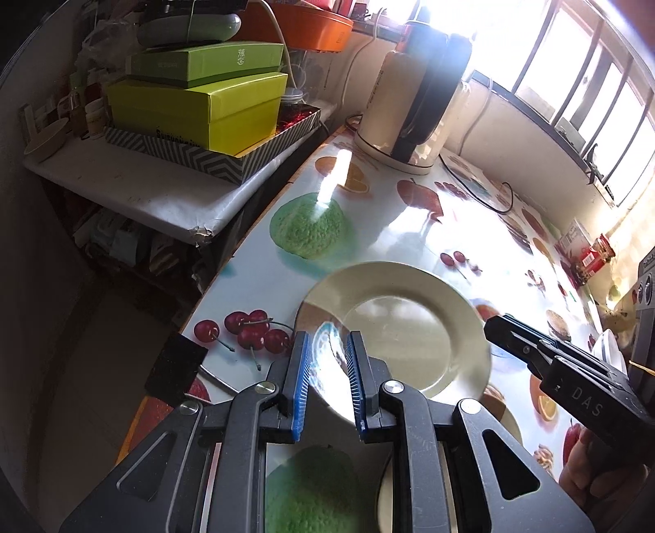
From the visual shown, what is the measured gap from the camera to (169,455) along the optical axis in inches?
1.81

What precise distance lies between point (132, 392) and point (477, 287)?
908 millimetres

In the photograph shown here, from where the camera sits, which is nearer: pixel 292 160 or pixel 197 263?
pixel 292 160

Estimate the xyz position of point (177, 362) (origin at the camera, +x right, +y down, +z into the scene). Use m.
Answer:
(-0.102, 0.060, 0.144)

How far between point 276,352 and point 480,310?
0.213 meters

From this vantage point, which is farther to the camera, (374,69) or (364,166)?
(374,69)

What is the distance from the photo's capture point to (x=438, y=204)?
32.4 centimetres

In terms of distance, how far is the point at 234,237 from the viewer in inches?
11.92

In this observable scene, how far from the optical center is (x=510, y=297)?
260 millimetres

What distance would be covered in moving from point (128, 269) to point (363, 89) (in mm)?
659

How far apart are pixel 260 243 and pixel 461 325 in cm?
17.6

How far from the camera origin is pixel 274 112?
0.299m

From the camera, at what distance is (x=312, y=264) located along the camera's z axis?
216mm

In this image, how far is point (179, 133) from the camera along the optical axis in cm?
22.4

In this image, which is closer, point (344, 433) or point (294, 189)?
point (344, 433)

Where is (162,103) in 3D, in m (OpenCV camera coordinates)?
(-0.191, -0.201, 0.196)

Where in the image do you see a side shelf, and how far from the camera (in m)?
[135, 192], 0.219 m

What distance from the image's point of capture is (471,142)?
1.548 feet
